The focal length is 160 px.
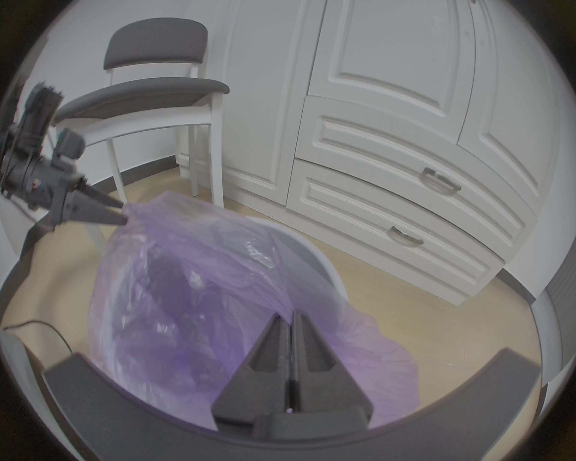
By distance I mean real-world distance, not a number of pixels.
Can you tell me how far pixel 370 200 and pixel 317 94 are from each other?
32.5cm

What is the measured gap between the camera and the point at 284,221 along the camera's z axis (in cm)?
61.2

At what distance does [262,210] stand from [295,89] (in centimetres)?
45.1

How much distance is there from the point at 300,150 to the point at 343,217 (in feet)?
0.793

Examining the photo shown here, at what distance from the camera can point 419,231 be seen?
14.29 inches

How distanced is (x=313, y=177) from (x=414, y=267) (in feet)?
1.470

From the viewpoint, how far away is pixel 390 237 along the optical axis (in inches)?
16.53

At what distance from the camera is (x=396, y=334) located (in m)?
0.314

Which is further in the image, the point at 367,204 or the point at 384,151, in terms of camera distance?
the point at 367,204

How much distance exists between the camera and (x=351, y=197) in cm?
43.0

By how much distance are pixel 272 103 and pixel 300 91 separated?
96mm

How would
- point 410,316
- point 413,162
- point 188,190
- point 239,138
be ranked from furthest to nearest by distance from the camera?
point 188,190 > point 239,138 > point 410,316 > point 413,162

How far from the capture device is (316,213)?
512 millimetres

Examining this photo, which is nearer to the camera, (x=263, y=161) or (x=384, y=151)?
(x=384, y=151)

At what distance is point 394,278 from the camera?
471 millimetres

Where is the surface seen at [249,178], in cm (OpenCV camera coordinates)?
(-15.1, -20.5, 58.0)

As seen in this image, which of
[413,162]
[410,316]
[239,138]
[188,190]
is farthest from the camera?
[188,190]

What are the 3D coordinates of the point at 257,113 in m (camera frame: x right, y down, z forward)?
(-0.100, -0.380, 0.428)

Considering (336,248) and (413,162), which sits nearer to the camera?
(413,162)

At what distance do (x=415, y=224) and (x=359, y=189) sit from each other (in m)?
0.191

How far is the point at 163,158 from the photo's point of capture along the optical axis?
0.846 metres

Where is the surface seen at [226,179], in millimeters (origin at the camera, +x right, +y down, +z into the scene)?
(-276, -229, 646)

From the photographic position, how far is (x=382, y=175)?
35.0 cm
